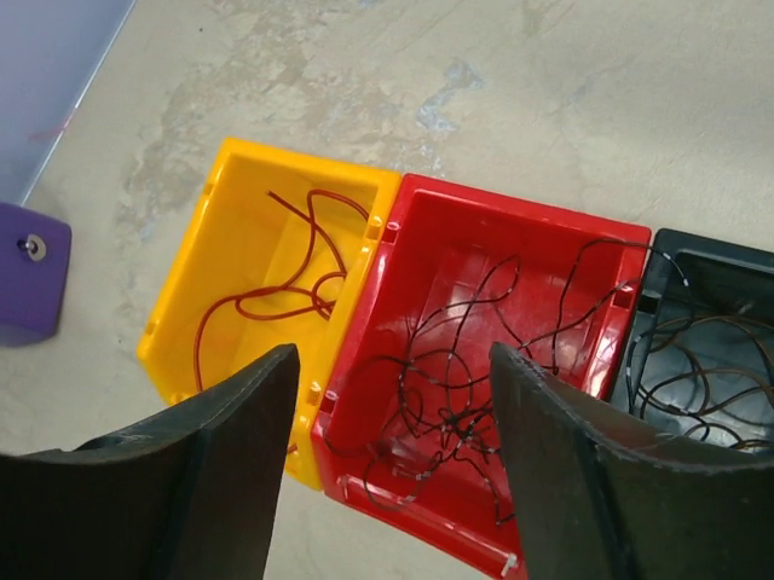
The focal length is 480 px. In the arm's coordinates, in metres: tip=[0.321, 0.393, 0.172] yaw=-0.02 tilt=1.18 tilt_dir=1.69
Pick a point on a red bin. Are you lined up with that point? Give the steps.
Red bin: pixel (508, 230)
Where the gripper would land if lowered straight down: (474, 393)
Gap right in the picture: about 0.032 m
Gap up in the picture: about 0.075 m
Picture right, in the arm's axes = (cos(yaw), sin(yaw)) = (cos(-0.02), sin(-0.02)) = (1.000, -0.020)
Picture up, in the arm's axes = (-sin(yaw), cos(yaw)) = (0.020, 1.000)
Move = gap right * picture right + gap up * picture up = 0.032 * (1.000, -0.020) + 0.075 * (0.020, 1.000) = (0.034, 0.074) m
Goal = tip + move = (0.321, 0.393) + (0.034, 0.074) = (0.355, 0.467) m
Length of the move = sqrt(0.034^2 + 0.074^2) = 0.081 m
Lined up (within 0.02 m)? 0.081 >= 0.02, so no
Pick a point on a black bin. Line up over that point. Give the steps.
Black bin: pixel (714, 255)
Where the gripper would land if lowered straight down: (474, 393)
Gap right in the picture: about 0.114 m
Gap up in the picture: about 0.045 m
Picture right, in the arm's axes = (cos(yaw), sin(yaw)) = (cos(-0.02), sin(-0.02)) = (1.000, -0.020)
Picture up, in the arm's axes = (-sin(yaw), cos(yaw)) = (0.020, 1.000)
Move = gap right * picture right + gap up * picture up = 0.114 * (1.000, -0.020) + 0.045 * (0.020, 1.000) = (0.115, 0.043) m
Goal = tip + move = (0.321, 0.393) + (0.115, 0.043) = (0.436, 0.436) m
Length of the move = sqrt(0.115^2 + 0.043^2) = 0.123 m
Lined up to begin with (within 0.02 m)? 0.123 >= 0.02, so no
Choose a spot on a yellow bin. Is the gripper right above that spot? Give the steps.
Yellow bin: pixel (242, 207)
Where the gripper would land if lowered straight down: (474, 393)
Gap right in the picture: about -0.131 m
Gap up in the picture: about 0.114 m
Picture right, in the arm's axes = (cos(yaw), sin(yaw)) = (cos(-0.02), sin(-0.02)) = (1.000, -0.020)
Picture up, in the arm's axes = (-sin(yaw), cos(yaw)) = (0.020, 1.000)
Move = gap right * picture right + gap up * picture up = -0.131 * (1.000, -0.020) + 0.114 * (0.020, 1.000) = (-0.129, 0.117) m
Goal = tip + move = (0.321, 0.393) + (-0.129, 0.117) = (0.192, 0.510) m
Length of the move = sqrt((-0.129)^2 + 0.117^2) = 0.174 m
Lined up (within 0.02 m)? 0.174 >= 0.02, so no
